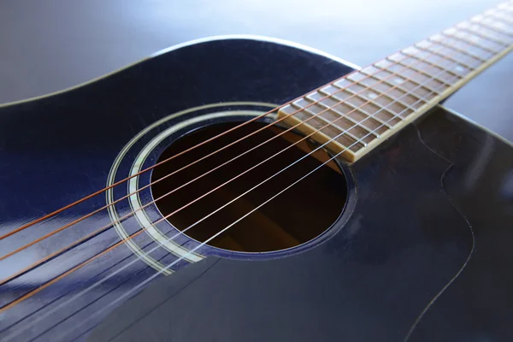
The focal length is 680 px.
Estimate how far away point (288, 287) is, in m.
0.274
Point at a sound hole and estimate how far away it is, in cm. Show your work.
Location: (268, 218)
Opposite edges: (151, 180), (344, 197)
Apparent size = sqrt((344 - 151)**2 + (197 - 180)**2) = 194 px
Actual size ~ 11.2 cm
Distance from the camera = focal length * actual size / apparent size = 680 * 11.2 / 194 = 39.3 cm
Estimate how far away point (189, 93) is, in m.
0.367
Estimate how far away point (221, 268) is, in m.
0.279
